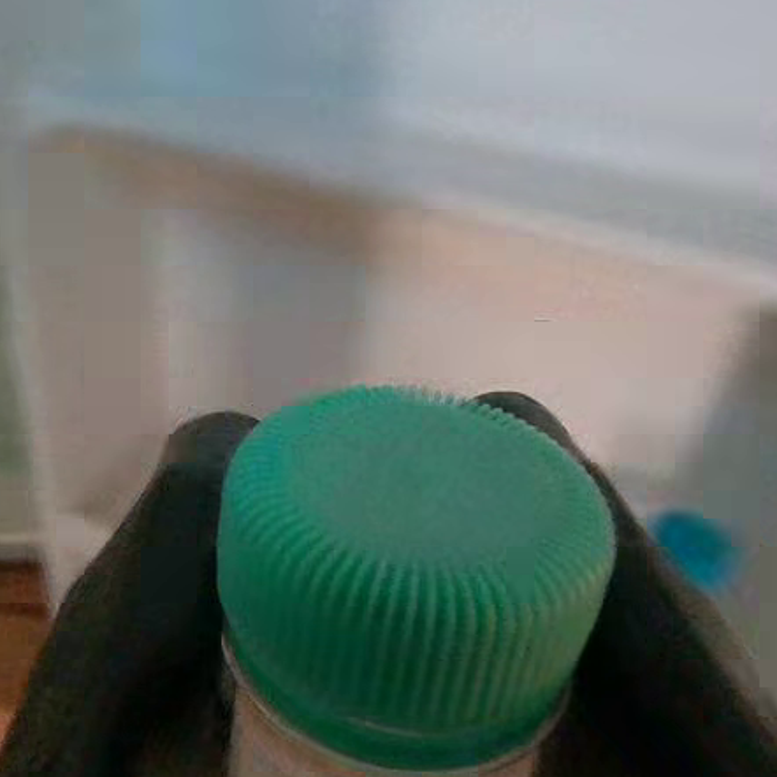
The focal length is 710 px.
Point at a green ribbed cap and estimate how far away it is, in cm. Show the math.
Location: (417, 545)
Edges: (220, 532), (592, 625)
Apparent span = sqrt((592 - 220)^2 + (625 - 532)^2) = 383 px
Physical span ≈ 3.2 cm
Depth = focal length * physical span / apparent span = 710 * 3.2 / 383 = 5.9 cm
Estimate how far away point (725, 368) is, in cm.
22.2
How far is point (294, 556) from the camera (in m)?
0.057
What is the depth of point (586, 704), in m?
0.061
